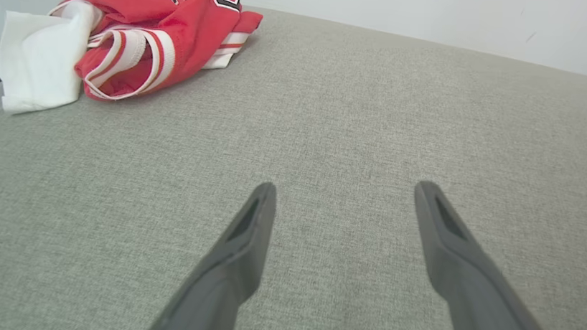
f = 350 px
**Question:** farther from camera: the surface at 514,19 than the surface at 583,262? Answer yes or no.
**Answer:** yes

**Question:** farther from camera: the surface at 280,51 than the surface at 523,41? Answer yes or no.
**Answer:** no

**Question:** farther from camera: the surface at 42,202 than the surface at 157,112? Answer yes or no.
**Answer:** no

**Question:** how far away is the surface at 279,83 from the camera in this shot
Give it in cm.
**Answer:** 30

